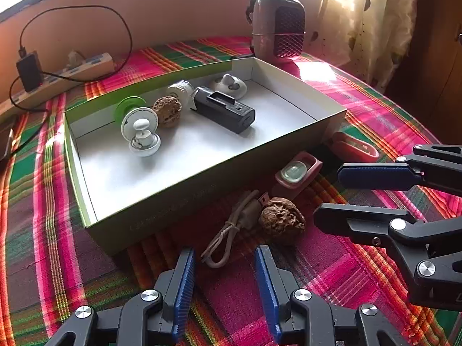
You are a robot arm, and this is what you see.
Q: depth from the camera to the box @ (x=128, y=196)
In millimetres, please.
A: 152
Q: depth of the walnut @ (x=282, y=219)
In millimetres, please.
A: 122
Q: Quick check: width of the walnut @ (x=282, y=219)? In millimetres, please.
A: 28
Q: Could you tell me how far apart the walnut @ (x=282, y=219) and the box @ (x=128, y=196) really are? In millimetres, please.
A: 106
